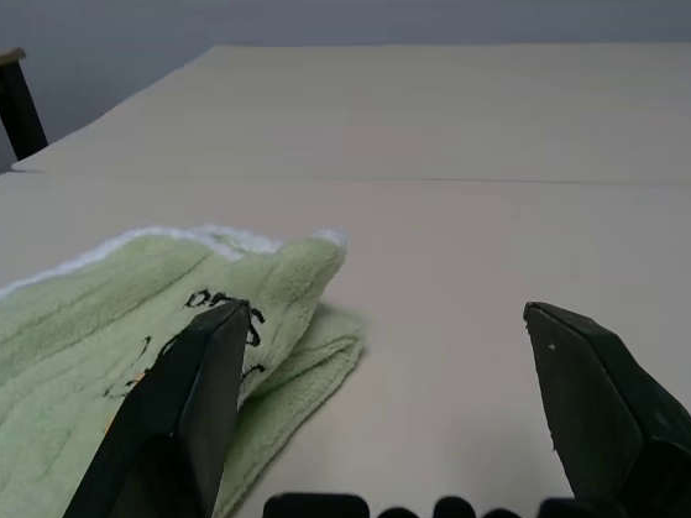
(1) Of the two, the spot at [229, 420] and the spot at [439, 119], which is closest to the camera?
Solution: spot at [229, 420]
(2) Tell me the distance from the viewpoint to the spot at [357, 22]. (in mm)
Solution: 952
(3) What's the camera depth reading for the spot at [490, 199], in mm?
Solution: 349
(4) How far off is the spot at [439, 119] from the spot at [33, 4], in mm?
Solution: 1195
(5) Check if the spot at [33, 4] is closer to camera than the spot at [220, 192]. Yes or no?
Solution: No.
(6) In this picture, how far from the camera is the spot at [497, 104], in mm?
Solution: 545
